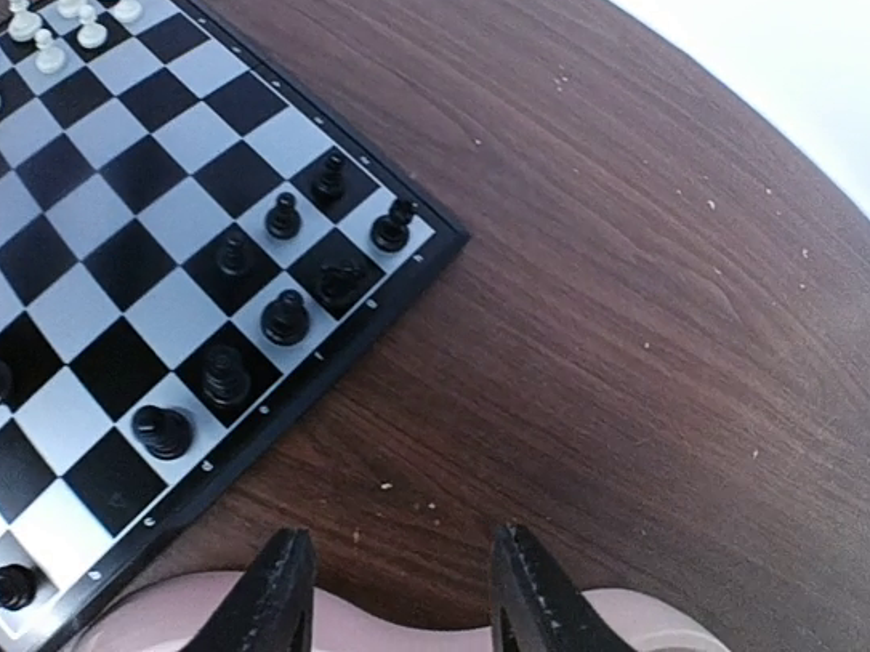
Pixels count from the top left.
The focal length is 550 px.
<question>How much do the fingers need to go left or right to get in line with the board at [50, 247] (centimeters)? Format: JSON Count right as positive.</question>
<answer>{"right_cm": -15.0}</answer>
<question>Hey, is the black pawn at [164, 431] within 20 cm of your fingertips right now? Format: JSON</question>
<answer>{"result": true}</answer>
<question>Along the gripper frame's vertical axis, how far is the board from where the gripper points (centimeters)? Format: JSON Positive means down.</question>
<answer>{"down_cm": -1.2}</answer>
<question>The board: how far in front of the fingers, along the direction the hand points (centimeters)? Format: JSON</question>
<answer>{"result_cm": 12.5}</answer>
